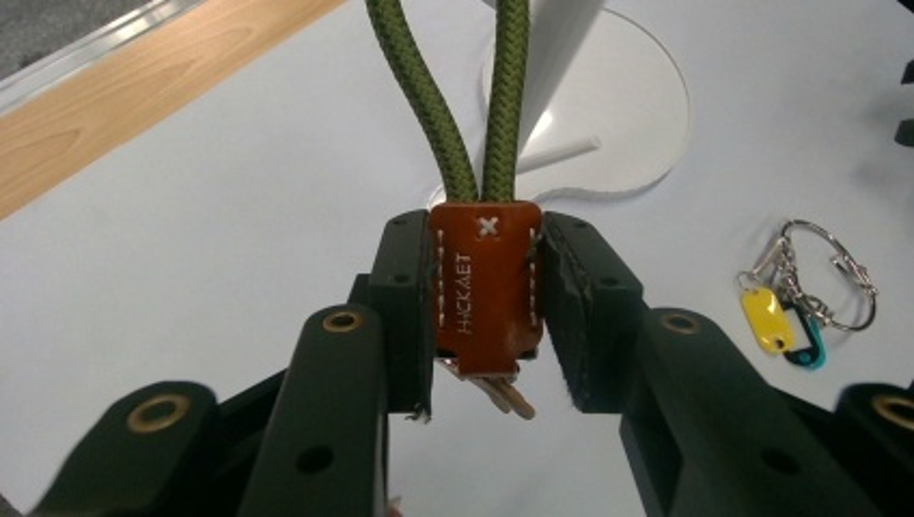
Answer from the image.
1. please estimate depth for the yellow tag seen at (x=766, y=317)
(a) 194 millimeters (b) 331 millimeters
b
